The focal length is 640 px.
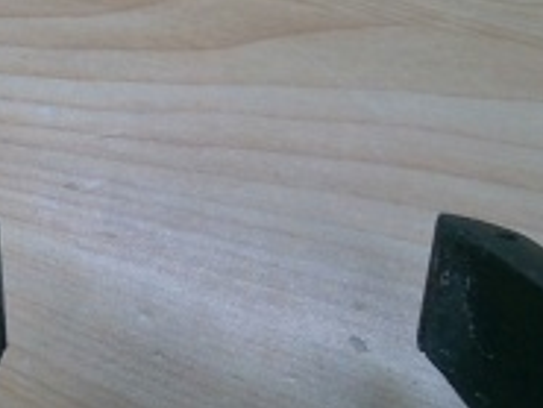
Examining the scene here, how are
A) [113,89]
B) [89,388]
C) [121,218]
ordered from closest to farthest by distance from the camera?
[89,388] → [121,218] → [113,89]

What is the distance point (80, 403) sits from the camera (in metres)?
0.117

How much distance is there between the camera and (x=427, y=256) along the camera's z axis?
13.6 cm

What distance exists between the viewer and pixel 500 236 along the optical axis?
0.094m

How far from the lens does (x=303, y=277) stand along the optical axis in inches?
5.24

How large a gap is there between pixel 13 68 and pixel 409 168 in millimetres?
103

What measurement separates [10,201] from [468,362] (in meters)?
0.102

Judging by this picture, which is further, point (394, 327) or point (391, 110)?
point (391, 110)

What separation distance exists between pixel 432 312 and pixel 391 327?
0.019 metres

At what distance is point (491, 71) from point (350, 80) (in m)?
0.033

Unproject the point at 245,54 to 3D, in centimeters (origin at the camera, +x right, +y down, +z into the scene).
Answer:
(-0.7, -3.8, 16.6)

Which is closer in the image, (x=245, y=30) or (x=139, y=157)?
(x=139, y=157)

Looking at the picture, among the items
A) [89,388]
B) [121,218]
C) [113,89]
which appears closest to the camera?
[89,388]

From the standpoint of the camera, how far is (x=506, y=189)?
0.145m

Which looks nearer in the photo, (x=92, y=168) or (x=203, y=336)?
(x=203, y=336)

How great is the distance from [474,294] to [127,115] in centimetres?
9.5

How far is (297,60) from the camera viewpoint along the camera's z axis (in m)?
0.165

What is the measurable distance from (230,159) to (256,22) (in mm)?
45

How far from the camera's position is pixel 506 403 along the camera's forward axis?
0.086m

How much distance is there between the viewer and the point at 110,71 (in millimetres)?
163

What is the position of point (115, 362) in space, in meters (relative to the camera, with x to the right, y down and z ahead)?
(-0.031, 0.031, 0.122)

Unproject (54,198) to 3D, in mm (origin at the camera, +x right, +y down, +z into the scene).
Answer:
(-50, -1, 142)

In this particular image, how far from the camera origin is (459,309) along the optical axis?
95 mm
